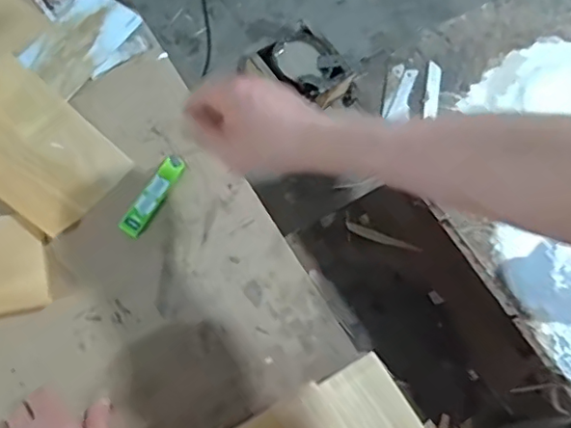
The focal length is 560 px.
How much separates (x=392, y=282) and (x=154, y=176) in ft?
1.460

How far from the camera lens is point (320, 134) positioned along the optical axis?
1.524 feet

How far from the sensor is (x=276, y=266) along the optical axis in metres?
0.653

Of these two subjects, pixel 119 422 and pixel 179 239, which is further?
pixel 179 239

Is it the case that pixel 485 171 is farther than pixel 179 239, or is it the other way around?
pixel 179 239

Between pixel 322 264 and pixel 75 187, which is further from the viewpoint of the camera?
pixel 322 264

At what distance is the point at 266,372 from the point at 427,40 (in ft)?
1.815

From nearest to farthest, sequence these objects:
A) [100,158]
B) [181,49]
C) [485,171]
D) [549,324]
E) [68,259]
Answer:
[485,171]
[68,259]
[100,158]
[549,324]
[181,49]

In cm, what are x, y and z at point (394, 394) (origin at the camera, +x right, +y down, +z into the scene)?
(10.1, 17.8, 58.6)

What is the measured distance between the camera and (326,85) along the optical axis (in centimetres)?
73.6

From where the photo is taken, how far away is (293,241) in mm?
910

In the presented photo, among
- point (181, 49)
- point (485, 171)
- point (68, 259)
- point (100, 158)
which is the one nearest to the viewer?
point (485, 171)

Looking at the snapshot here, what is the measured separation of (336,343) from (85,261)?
0.293 m

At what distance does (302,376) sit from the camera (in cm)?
61.1

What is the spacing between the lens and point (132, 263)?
623mm

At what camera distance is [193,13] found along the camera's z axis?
1.729 meters

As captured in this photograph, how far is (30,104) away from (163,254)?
0.827ft

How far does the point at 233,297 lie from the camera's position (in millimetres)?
629

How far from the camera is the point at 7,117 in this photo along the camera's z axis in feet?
2.082

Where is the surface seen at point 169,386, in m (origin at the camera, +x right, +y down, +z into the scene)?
(-0.123, 0.182, 0.576)

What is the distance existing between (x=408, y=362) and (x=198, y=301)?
39.7 centimetres

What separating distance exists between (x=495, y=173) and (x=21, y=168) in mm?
495

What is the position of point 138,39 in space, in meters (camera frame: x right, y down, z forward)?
(-0.197, -0.235, 0.722)
